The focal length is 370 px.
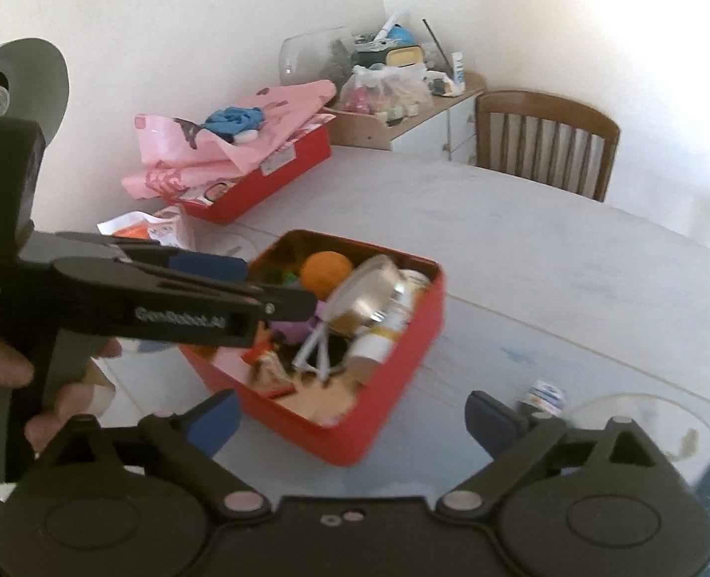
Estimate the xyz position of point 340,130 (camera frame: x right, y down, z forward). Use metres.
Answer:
(-0.031, -0.332, 0.725)

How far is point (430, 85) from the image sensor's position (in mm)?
891

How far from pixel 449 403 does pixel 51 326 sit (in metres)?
0.278

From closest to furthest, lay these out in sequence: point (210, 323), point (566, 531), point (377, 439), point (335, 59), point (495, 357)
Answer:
point (566, 531) < point (210, 323) < point (377, 439) < point (495, 357) < point (335, 59)

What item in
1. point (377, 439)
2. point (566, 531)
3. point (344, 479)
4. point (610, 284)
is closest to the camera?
point (566, 531)

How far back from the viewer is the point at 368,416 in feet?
0.814

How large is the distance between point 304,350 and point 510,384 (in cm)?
18.0

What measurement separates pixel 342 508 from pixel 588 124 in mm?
1122

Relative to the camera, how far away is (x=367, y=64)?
84.3 centimetres

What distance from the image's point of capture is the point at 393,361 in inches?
10.28

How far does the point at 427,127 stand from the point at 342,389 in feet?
2.286

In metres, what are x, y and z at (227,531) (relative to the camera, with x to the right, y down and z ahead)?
(-0.020, 0.037, 0.045)

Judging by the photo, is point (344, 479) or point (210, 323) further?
point (344, 479)

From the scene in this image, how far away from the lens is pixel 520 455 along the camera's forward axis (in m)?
0.068

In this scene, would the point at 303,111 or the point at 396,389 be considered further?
the point at 303,111

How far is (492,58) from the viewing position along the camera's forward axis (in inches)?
36.97

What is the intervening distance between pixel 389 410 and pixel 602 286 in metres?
0.280

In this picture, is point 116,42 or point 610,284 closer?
point 610,284

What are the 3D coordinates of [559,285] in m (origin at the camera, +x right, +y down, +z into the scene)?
(0.224, -0.005, 0.362)

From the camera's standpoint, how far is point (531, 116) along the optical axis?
3.037ft

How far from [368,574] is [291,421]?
0.213 m

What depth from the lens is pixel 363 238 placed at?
477 mm

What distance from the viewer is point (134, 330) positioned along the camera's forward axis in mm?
114
